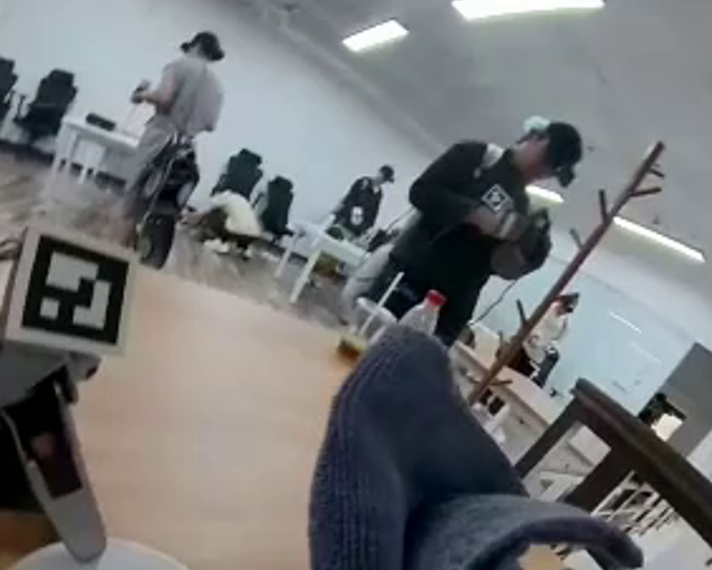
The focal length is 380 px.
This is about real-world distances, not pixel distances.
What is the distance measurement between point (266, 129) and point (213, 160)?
744mm

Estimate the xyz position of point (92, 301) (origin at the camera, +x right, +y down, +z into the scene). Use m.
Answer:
(-0.136, 0.000, 0.184)

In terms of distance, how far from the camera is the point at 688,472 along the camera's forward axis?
1.497 feet

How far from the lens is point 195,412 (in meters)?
0.38

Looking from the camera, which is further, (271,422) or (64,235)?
(271,422)

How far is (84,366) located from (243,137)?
5185 mm

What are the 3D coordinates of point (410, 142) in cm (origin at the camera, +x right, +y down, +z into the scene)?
(74.0, -205.9, 566.8)

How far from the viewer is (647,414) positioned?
12.869 feet

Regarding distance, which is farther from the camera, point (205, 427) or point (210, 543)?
point (205, 427)

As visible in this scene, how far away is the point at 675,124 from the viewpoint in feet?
10.21

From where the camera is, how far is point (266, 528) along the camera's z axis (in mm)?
277

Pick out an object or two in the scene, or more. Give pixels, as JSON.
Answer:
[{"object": "dark blue cloth", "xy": [397, 498]}]

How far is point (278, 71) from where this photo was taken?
4825 millimetres

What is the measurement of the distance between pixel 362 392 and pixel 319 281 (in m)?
4.51

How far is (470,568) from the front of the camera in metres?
0.06

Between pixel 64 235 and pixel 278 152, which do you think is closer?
pixel 64 235

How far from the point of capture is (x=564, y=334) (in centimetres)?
513.5

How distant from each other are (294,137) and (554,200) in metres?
3.73
